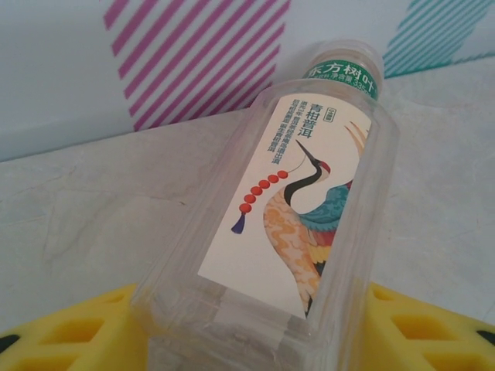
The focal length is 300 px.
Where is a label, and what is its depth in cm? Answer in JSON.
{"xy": [268, 253], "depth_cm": 7.4}
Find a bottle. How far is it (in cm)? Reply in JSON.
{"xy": [258, 289], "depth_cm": 6.6}
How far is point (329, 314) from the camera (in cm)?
7.0
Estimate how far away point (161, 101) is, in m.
0.164
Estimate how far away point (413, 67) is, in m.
0.236
